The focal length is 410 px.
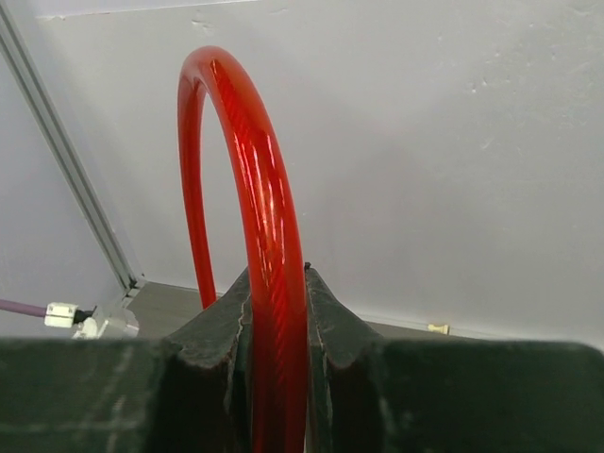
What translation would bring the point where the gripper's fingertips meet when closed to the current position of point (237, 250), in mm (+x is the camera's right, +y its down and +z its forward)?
(-128, 33, 700)

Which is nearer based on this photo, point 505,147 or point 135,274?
point 505,147

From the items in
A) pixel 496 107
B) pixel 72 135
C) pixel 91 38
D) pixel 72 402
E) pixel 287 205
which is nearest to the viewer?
pixel 72 402

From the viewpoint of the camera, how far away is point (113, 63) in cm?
66.9

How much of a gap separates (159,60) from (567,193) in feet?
2.126

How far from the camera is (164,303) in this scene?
0.926 metres

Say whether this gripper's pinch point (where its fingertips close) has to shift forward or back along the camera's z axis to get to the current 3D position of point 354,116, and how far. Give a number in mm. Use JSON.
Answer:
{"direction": "forward", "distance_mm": 463}

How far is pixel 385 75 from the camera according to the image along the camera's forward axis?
0.566m

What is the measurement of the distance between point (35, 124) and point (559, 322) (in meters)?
1.023

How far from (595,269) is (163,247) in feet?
2.690

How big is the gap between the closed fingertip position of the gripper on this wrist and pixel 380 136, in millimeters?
509

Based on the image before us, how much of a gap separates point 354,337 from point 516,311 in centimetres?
77.0

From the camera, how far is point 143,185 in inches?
32.17

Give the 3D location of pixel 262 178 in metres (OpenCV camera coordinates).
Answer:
(-0.010, -0.012, 0.098)

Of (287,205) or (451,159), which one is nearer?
(287,205)

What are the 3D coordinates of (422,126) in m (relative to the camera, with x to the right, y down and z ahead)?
(0.173, -0.144, 0.593)

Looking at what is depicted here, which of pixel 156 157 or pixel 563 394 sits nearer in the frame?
pixel 563 394

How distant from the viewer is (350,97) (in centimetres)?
59.7

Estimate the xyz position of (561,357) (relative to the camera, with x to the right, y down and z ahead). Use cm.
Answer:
(2.1, 1.1, 3.4)

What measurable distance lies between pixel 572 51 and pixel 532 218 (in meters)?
0.241

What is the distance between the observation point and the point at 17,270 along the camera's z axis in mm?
742

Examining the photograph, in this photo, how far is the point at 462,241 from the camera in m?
0.686

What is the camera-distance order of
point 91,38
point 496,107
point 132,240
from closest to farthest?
point 496,107 → point 91,38 → point 132,240

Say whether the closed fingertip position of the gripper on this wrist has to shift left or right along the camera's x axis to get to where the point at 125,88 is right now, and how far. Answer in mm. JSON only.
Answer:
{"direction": "left", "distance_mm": 297}

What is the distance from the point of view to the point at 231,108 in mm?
107

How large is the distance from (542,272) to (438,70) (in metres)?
0.379

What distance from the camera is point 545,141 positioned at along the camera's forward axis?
21.90 inches
